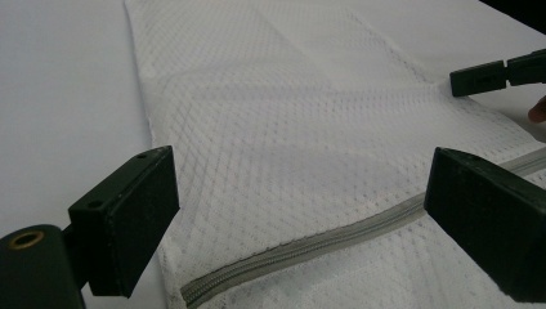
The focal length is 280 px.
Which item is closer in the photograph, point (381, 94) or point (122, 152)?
point (122, 152)

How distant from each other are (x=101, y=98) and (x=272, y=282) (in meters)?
0.176

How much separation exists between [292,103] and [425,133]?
11.6 cm

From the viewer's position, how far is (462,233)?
0.270 ft

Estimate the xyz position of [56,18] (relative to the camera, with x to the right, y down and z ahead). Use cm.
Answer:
(-20.9, -13.1, 26.7)

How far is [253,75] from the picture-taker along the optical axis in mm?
252

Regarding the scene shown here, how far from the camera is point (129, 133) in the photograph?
0.186 m

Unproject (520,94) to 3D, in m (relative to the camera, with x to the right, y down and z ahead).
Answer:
(0.286, -0.069, 0.320)

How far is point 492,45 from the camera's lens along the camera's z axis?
0.416 metres

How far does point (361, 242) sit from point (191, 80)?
178 mm

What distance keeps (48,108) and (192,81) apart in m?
0.100

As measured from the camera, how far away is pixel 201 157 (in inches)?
7.15

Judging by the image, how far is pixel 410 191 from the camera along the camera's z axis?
0.186 meters

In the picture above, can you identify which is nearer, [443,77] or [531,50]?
[443,77]

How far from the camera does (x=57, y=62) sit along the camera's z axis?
0.224m

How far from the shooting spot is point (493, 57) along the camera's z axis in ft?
1.267
